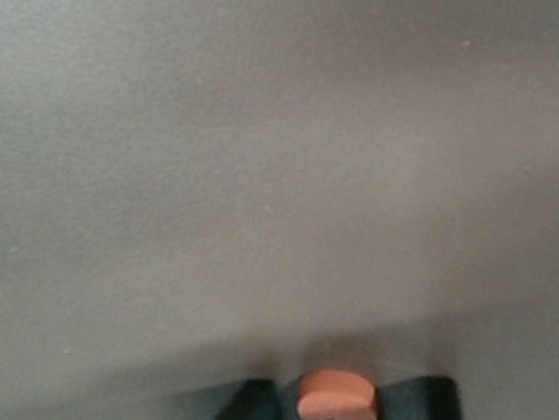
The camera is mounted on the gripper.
The depth of pixel (454,53) is 12.6 centimetres.
The estimated distance from pixel (265,51) to pixel (360,323) is 6.0 centimetres.
In this image, the depth of pixel (331,236) is roughly 14.3 centimetres.
Pixel (223,334) appears at a camera distance of 15.5 centimetres.
